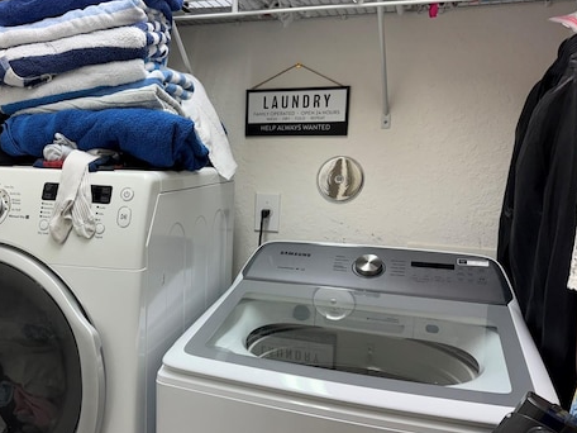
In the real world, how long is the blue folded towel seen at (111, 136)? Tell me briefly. I'd guess 0.40 m.
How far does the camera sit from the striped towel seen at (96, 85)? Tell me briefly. Maybe 1.45 m.
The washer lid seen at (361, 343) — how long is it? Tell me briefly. Roughly 0.70 m.
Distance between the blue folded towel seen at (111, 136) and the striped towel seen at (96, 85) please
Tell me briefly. About 0.13 m, straight-line.
